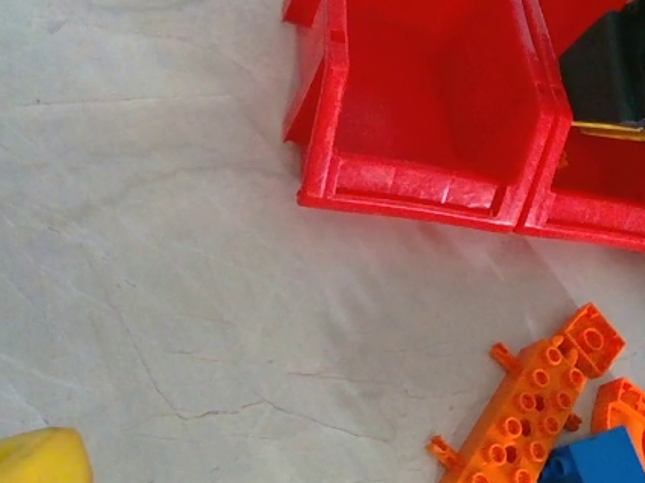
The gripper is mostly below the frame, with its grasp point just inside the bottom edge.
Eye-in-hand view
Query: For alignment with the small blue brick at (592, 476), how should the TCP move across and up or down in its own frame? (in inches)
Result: 3.7 in to the right, 5.6 in down.
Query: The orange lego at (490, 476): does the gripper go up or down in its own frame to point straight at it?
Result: Down.
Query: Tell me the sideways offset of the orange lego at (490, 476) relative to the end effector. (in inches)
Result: 1.9 in to the right.
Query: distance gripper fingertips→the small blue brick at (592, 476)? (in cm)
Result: 21.2 cm.
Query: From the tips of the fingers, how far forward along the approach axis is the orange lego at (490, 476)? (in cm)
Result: 12.0 cm.
